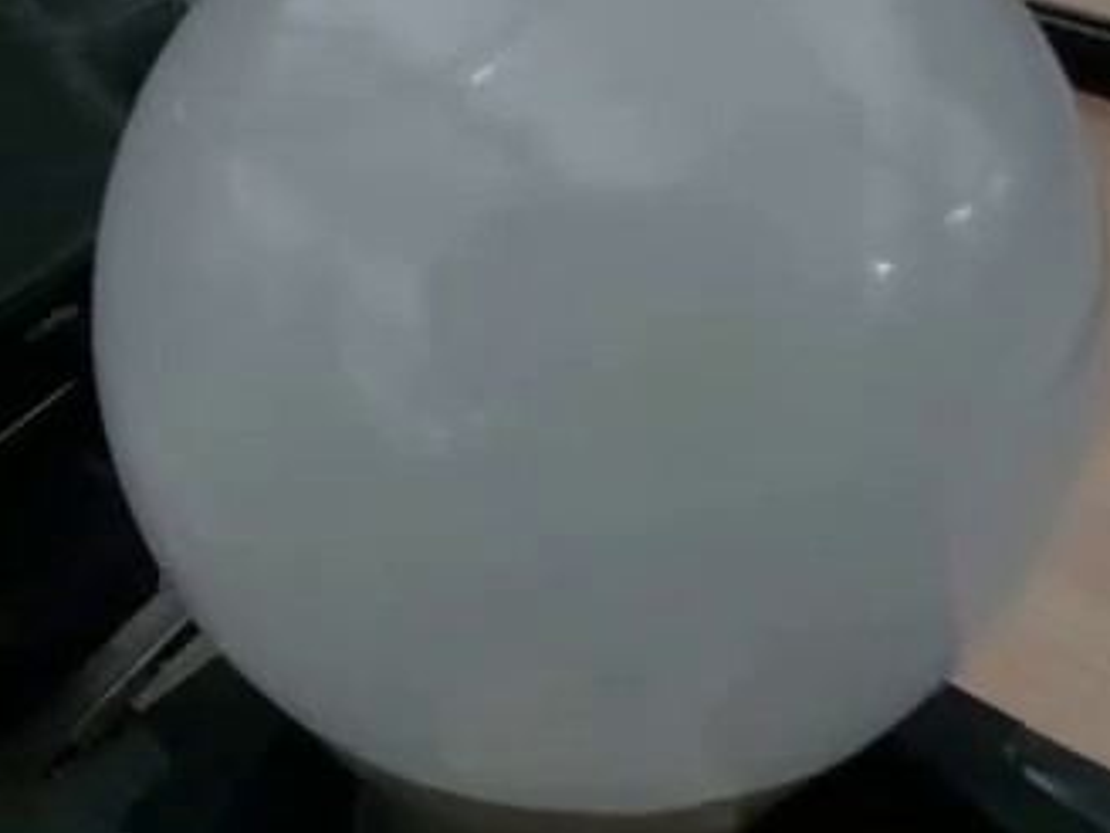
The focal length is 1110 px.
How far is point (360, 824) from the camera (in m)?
0.090
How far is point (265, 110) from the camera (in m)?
0.061
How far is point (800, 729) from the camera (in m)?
0.061
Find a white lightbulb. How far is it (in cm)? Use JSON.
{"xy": [600, 306], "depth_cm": 5.6}
